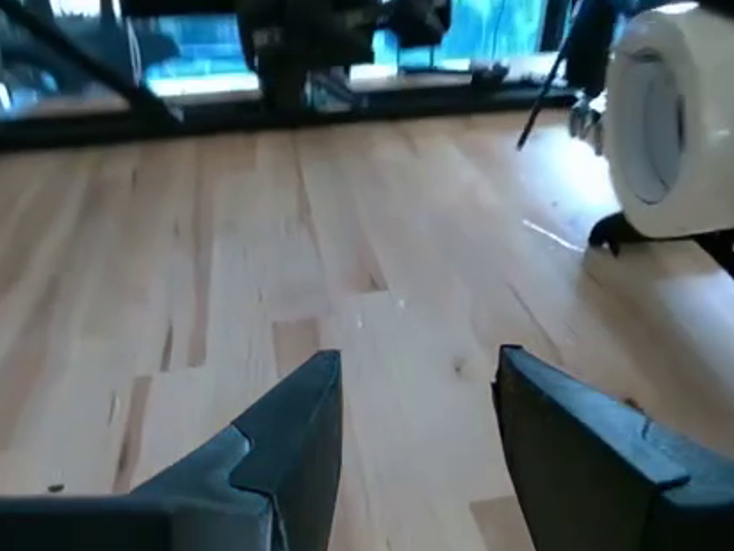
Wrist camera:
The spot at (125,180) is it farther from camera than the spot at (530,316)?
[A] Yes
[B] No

A

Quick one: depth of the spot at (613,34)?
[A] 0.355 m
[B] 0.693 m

A

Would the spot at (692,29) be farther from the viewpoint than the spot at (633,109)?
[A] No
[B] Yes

A

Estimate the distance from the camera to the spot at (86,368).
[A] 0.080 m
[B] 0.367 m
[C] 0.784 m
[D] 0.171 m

B

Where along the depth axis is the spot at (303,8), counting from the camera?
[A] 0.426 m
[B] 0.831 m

A

